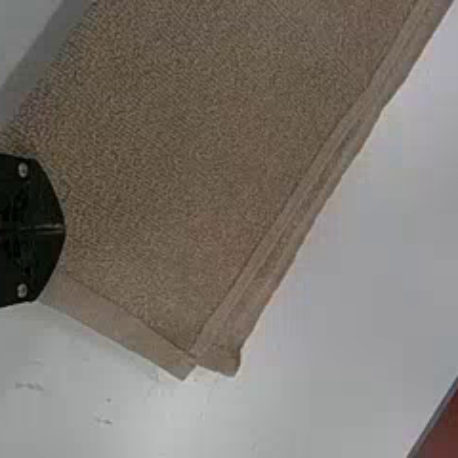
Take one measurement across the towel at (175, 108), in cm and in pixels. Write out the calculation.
Actual size ≈ 16.5 cm
Opposite edges: (63, 42), (326, 197)
Apparent size = sqrt((326 - 63)^2 + (197 - 42)^2) = 305 px
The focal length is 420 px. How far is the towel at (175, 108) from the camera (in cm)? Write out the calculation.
Depth = focal length * actual size / apparent size = 420 * 16.5 / 305 = 22.7 cm
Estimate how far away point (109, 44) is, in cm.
19.4
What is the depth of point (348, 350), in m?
0.302
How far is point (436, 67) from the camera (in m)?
0.279
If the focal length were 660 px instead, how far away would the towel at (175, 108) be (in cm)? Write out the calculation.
Depth = focal length * actual size / apparent size = 660 * 16.5 / 305 = 35.7 cm
